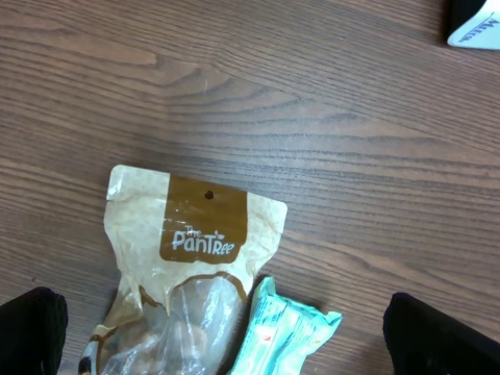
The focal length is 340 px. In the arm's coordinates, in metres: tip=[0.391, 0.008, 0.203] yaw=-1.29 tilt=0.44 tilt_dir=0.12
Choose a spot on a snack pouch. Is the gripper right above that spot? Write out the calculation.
Snack pouch: pixel (194, 229)
Going straight down, the gripper lands at: (205, 229)
Gap right in the image ~ -0.008 m
Gap up in the image ~ 0.000 m
Image right, in the arm's axes = (cos(yaw), sin(yaw)) = (cos(-1.29), sin(-1.29)) = (0.277, -0.961)
Image up, in the arm's axes = (-sin(yaw), cos(yaw)) = (0.961, 0.277)
Move = gap right * image right + gap up * image up = -0.008 * (0.277, -0.961) + 0.000 * (0.961, 0.277) = (-0.002, 0.008) m
Target = tip + move = (0.391, 0.008) + (-0.002, 0.008) = (0.389, 0.016) m
Length of the move = sqrt((-0.002)**2 + 0.008**2) = 0.008 m
Lined up (within 0.02 m)? 0.008 < 0.02, so yes
